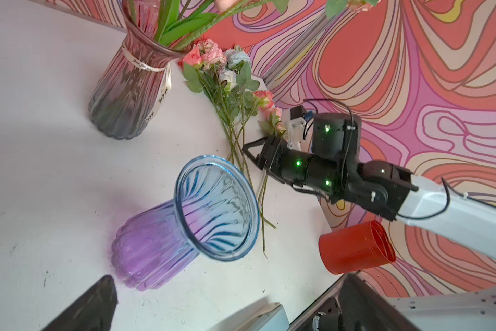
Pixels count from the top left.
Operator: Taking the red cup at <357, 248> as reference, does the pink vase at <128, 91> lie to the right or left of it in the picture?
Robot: left
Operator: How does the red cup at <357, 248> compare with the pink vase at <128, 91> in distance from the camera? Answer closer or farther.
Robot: farther
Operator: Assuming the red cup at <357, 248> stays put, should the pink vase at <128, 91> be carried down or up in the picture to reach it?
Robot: down
